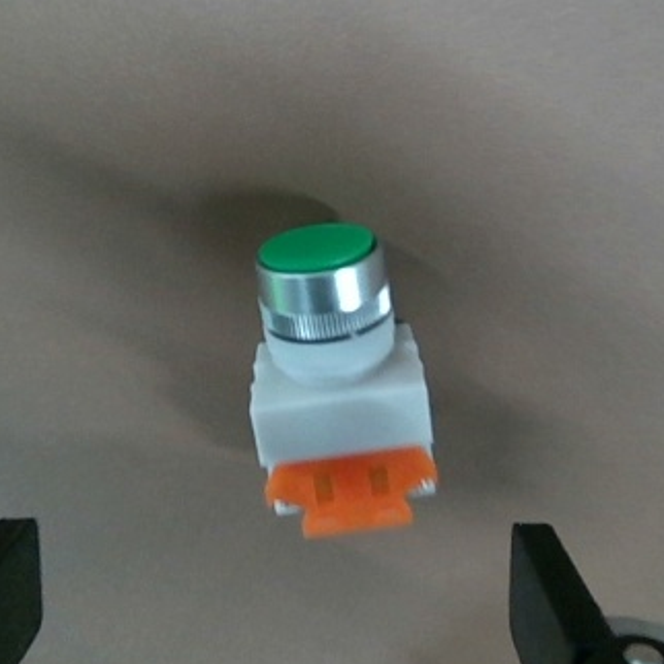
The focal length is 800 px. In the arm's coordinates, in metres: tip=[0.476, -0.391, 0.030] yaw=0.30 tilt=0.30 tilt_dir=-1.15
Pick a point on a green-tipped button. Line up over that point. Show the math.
Green-tipped button: at (330, 376)
Where the gripper would land: (278, 514)
Error right in the image: about 0.012 m
Error up in the image: about 0.032 m
Image right, in the arm's axes = (cos(yaw), sin(yaw)) = (cos(0.30), sin(0.30)) = (0.955, 0.296)
Image up, in the arm's axes = (-sin(yaw), cos(yaw)) = (-0.296, 0.955)
Move = error right * image right + error up * image up = 0.012 * (0.955, 0.296) + 0.032 * (-0.296, 0.955) = (0.002, 0.034) m
Target = tip + move = (0.476, -0.391) + (0.002, 0.034) = (0.478, -0.357) m
Length of the move = sqrt(0.002^2 + 0.034^2) = 0.034 m
Lined up before moving (within 0.02 m)? 0.034 >= 0.02, so no
